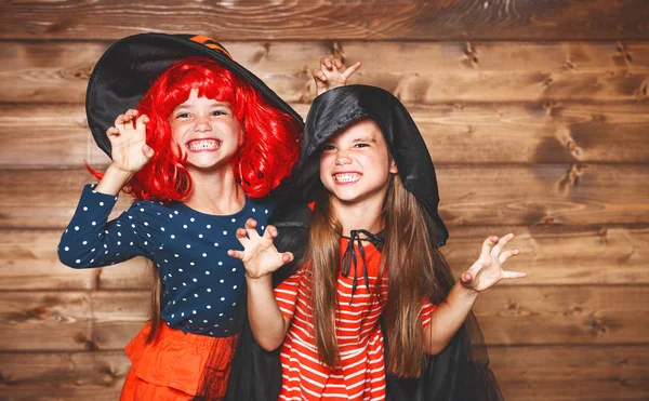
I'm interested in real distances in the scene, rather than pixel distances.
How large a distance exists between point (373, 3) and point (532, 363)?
54.0 inches

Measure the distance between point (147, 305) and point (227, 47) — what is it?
0.91m

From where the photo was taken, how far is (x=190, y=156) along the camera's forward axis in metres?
1.54

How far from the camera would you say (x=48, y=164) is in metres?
2.17

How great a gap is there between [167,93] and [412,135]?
0.58m

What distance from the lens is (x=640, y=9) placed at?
7.22ft

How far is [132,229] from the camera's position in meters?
1.50

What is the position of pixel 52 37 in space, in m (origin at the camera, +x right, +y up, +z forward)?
(-0.87, 0.53, 2.11)

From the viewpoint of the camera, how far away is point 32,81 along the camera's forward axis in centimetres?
214

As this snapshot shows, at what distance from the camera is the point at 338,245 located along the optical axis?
1.50m

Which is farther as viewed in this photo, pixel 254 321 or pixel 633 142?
pixel 633 142

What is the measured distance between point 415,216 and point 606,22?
1177 mm

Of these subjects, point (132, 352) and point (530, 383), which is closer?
point (132, 352)

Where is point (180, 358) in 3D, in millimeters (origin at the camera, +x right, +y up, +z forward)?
(-343, -375, 1558)

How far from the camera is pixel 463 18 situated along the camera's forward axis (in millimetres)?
2158

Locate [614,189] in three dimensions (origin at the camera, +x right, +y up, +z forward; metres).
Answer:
(1.01, 0.04, 2.27)

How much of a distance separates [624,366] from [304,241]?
1.50m

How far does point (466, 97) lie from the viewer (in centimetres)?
220

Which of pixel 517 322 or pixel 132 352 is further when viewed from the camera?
pixel 517 322

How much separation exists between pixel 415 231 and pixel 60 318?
4.44 ft

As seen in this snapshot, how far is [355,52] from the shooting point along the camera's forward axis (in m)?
2.15
